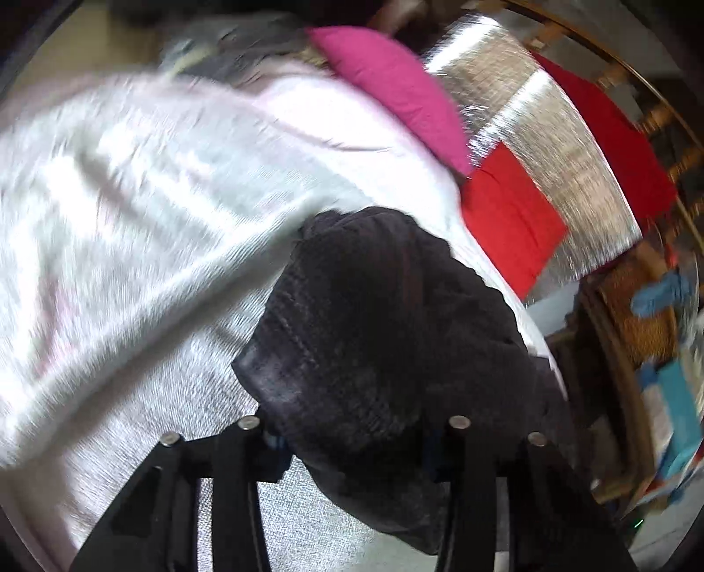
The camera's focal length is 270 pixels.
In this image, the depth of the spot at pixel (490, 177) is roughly 679 millimetres.
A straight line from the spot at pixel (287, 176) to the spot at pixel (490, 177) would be 702 millimetres long.
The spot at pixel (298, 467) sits 134 millimetres from the camera.
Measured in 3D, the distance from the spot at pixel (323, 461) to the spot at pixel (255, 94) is 503 millimetres.
